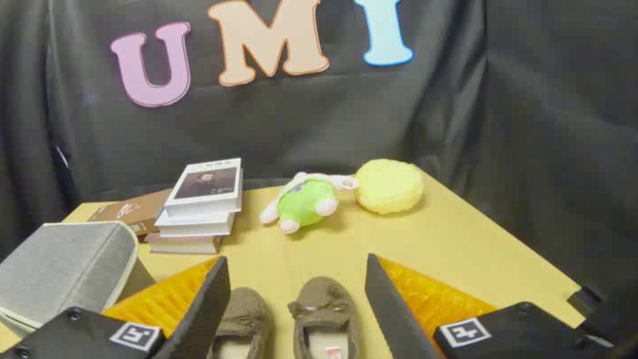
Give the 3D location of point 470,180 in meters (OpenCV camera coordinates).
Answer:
(0.567, 0.018, 1.003)

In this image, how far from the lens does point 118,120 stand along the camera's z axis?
0.897 metres

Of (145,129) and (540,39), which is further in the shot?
(145,129)

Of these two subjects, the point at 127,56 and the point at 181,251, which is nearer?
the point at 181,251

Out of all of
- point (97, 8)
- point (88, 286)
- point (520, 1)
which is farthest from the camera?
point (97, 8)

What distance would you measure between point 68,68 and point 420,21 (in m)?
1.320

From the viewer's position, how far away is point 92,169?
930 millimetres

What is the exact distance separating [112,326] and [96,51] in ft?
3.938

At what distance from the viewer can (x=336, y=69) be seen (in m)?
0.865

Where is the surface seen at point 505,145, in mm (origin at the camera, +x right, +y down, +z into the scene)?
(595, -105, 798)

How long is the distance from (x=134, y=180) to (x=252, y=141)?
523 millimetres

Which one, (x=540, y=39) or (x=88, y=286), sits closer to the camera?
(x=88, y=286)

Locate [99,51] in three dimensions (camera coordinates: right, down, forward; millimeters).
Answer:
(-826, -525, 772)

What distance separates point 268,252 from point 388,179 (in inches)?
12.59

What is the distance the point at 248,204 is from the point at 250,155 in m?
0.269

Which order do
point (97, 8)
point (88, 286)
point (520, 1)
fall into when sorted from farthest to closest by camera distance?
point (97, 8)
point (520, 1)
point (88, 286)

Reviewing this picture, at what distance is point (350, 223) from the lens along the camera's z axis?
66.8cm

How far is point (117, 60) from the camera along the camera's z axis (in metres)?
0.806

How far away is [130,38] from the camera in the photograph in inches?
30.60

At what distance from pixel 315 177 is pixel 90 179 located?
3.149ft

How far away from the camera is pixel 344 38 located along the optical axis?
0.816 meters

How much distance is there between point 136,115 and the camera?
906mm

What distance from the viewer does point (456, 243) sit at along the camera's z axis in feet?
1.752
